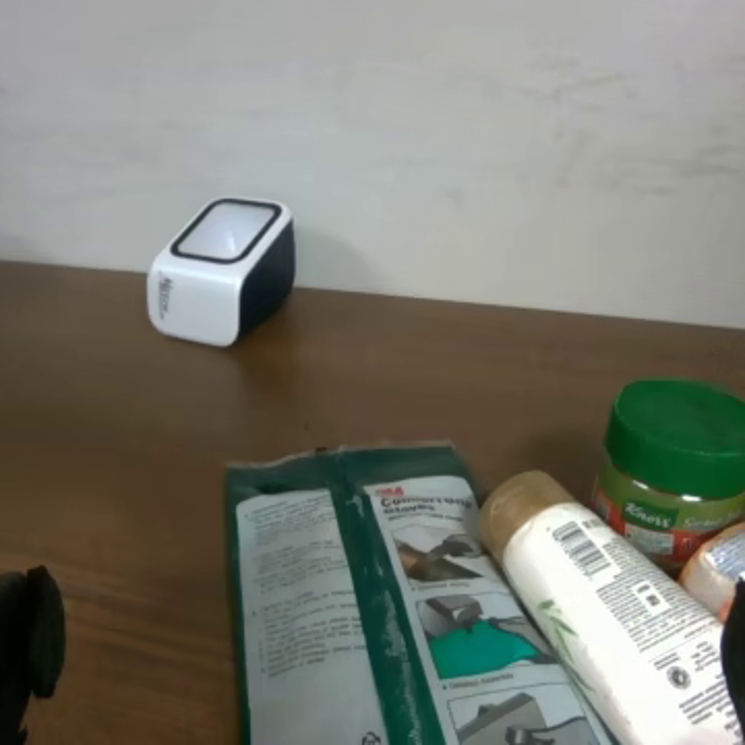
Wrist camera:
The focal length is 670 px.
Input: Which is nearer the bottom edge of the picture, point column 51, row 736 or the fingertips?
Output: Point column 51, row 736
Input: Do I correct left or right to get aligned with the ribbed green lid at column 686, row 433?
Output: right
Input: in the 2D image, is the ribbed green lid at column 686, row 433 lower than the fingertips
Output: No
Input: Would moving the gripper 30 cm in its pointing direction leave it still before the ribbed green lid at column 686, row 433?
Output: No
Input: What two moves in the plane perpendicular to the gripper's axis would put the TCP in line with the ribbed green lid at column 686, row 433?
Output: Right 13.4 cm; down 7.5 cm
